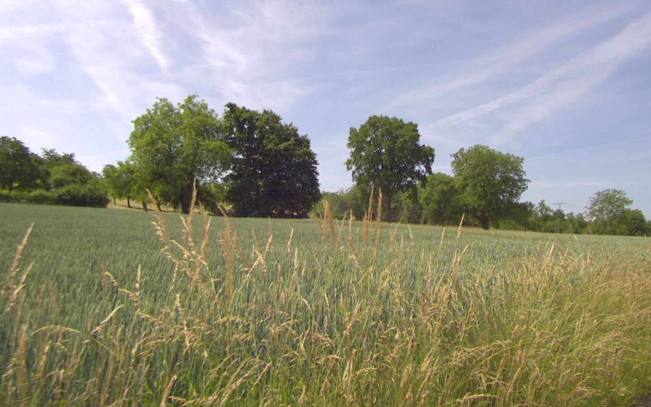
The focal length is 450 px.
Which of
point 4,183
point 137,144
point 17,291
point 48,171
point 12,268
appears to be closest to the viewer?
point 17,291

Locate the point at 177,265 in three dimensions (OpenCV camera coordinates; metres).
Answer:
(-1.72, 0.69, 5.10)

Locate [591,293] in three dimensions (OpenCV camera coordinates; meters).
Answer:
(2.95, 0.96, 5.14)

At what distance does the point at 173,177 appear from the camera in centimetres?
4549

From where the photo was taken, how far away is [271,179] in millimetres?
49177

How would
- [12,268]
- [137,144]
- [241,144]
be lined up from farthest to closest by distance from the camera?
[241,144], [137,144], [12,268]

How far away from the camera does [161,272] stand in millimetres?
4848

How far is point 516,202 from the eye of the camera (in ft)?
269

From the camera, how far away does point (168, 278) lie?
451 centimetres

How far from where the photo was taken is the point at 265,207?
49.3 meters

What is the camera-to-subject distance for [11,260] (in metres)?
4.26

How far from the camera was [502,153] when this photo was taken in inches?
3100

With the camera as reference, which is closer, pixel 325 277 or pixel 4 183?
pixel 325 277

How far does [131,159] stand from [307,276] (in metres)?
45.1

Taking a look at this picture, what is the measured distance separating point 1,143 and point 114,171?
27.4 metres

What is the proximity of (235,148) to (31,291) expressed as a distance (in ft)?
156

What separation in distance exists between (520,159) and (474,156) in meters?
8.75

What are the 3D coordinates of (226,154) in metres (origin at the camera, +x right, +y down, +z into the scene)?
(-12.11, -5.77, 54.55)

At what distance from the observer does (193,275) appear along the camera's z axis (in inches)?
176

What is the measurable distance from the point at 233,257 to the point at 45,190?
70621 millimetres

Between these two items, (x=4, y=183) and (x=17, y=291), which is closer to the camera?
(x=17, y=291)

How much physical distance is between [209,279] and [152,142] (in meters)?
45.2

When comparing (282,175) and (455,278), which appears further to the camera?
(282,175)
